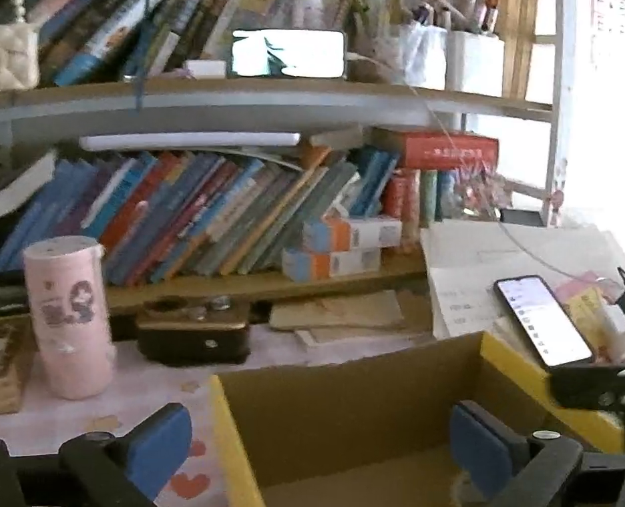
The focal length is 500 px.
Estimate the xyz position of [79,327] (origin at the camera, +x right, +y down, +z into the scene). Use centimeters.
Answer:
(-23.9, 7.2, 46.7)

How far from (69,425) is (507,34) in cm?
87.1

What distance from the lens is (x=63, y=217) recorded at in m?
0.63

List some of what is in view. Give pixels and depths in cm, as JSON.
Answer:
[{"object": "pink cylinder", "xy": [70, 320], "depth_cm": 46.1}, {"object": "lit phone", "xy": [545, 320], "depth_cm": 56.9}, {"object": "dark case", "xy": [194, 340], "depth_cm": 55.8}, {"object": "crowded bookshelf", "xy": [221, 223], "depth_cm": 72.5}, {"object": "open cardboard box", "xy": [515, 363], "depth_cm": 37.2}]

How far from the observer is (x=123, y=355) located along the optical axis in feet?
1.90

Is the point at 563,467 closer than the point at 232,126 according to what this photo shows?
Yes

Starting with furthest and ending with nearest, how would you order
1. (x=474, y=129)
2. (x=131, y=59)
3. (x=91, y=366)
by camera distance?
(x=474, y=129) > (x=131, y=59) > (x=91, y=366)

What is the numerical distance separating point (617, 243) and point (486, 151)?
302 millimetres

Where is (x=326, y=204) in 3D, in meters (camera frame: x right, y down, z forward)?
(0.021, -0.076, 0.772)

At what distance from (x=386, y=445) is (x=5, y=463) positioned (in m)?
0.38

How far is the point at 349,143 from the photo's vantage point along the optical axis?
82.8 cm

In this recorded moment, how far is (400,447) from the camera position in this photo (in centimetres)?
41.6

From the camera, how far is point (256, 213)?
740 millimetres

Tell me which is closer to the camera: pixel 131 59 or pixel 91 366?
pixel 91 366

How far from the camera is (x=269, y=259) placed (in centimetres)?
76.5

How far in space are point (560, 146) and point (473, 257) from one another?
0.32 m

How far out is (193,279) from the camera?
0.73 metres

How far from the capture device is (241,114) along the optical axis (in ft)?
2.52
